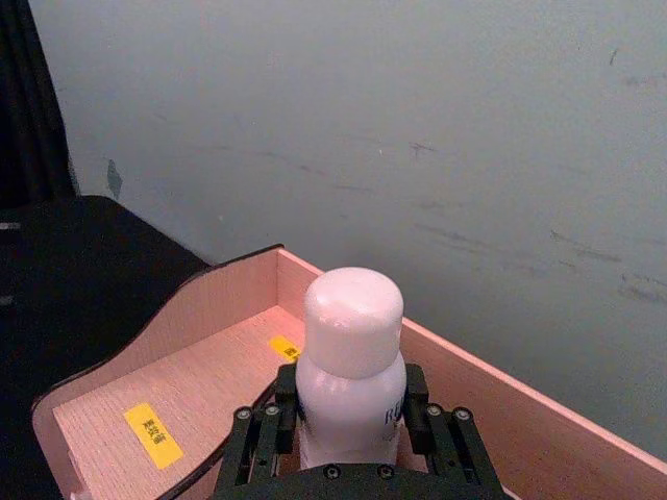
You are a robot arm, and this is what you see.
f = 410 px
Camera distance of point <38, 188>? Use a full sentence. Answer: The estimated depth of point <38, 188> from the camera is 837 mm.
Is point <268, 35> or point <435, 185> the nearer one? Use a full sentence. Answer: Comparing how far point <268, 35> and point <435, 185> are from the camera, the nearer is point <435, 185>.
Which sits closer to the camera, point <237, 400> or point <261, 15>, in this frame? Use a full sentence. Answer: Comparing point <237, 400> and point <261, 15>, the smaller distance from the camera belongs to point <237, 400>.
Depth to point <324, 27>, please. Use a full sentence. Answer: Point <324, 27> sits 325 mm from the camera.
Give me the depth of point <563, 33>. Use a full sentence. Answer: Point <563, 33> sits 221 mm from the camera.
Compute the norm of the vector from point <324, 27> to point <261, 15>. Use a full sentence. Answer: Between point <324, 27> and point <261, 15>, the distance is 79 mm.
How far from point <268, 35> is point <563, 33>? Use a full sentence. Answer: The distance of point <563, 33> from point <268, 35> is about 248 mm.
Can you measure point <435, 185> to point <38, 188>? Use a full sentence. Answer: Point <435, 185> and point <38, 188> sit about 867 mm from each other.
